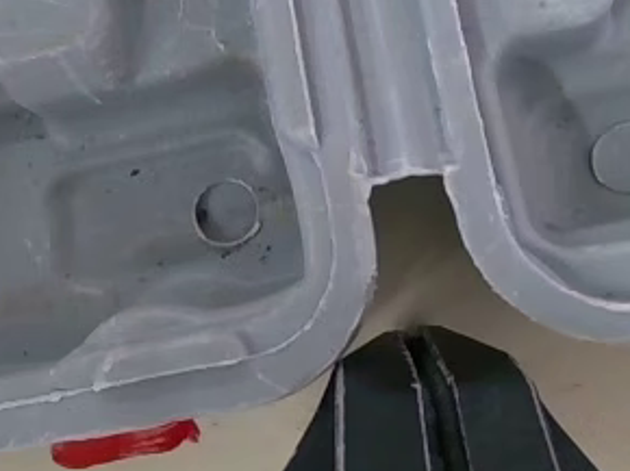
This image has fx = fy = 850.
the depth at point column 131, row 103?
9.9 cm
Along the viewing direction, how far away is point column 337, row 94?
8.6 cm
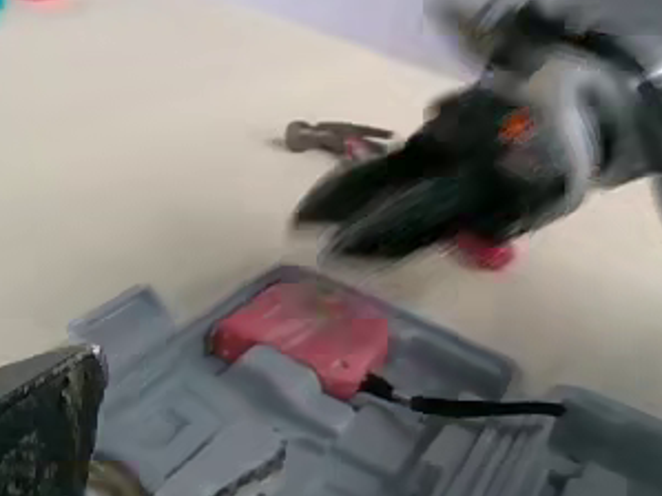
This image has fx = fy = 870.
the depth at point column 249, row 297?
35.2 cm
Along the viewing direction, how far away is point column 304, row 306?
34.9 cm
